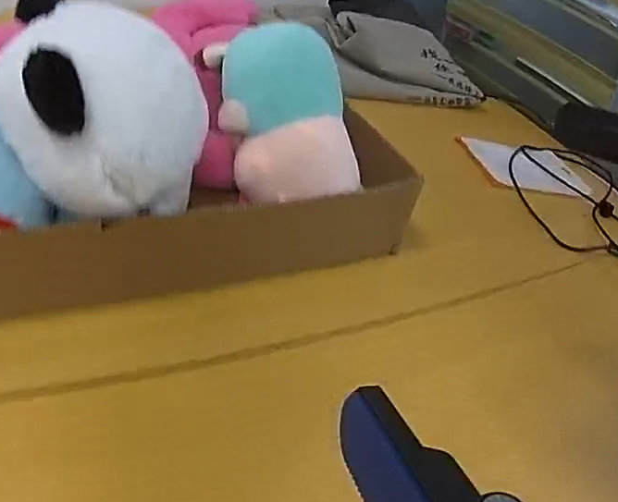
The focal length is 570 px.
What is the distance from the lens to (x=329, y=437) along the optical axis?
34.4 cm

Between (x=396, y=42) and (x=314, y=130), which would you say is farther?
(x=396, y=42)

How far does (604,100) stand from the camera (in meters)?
0.799

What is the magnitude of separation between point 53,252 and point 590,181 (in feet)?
2.432

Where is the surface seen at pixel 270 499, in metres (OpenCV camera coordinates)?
(-0.016, 0.140, 0.300)

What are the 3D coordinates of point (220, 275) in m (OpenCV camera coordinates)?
(-0.064, 0.018, 0.411)

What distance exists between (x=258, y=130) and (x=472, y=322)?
23.5 cm

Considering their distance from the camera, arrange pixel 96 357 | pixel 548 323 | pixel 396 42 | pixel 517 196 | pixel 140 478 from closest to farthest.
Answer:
1. pixel 140 478
2. pixel 96 357
3. pixel 548 323
4. pixel 517 196
5. pixel 396 42

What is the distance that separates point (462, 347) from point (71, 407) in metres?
0.293

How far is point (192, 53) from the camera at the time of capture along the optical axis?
50.0 centimetres

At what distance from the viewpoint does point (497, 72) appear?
97.3 centimetres

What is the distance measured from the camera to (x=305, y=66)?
1.405ft

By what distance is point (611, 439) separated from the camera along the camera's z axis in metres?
0.397

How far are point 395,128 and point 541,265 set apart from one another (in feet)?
0.896

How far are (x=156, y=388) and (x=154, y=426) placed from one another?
2.8 cm

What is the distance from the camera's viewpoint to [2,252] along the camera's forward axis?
0.295 m

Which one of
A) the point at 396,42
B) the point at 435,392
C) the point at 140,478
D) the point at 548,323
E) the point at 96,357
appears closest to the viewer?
the point at 140,478

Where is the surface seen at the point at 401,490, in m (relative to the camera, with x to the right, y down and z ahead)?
(0.018, 0.041, 0.093)

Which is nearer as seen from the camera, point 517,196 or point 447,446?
point 447,446

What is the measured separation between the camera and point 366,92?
0.782 metres

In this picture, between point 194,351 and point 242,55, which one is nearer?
point 194,351

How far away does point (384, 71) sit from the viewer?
2.641 feet

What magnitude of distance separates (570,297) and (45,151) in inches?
19.20
